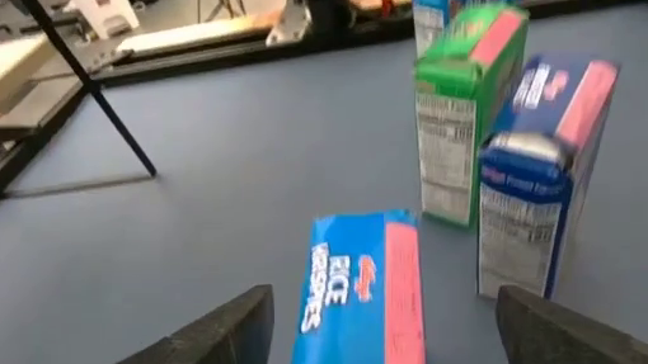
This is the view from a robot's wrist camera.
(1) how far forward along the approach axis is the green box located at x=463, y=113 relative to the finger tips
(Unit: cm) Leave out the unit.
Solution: 13.2
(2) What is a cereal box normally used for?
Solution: It is used to hold and store breakfast cereal.
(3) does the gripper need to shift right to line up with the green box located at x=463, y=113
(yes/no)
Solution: Yes
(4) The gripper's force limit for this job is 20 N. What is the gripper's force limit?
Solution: The gripper's force limit is 20 N.
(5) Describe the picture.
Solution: Several small cereal boxes stand on a blue-gray surface, with two dark gripper fingers at the bottom edge and some blurry equipment in the background.
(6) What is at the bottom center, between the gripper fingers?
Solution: It is a small blue Rice Krispies cereal box.
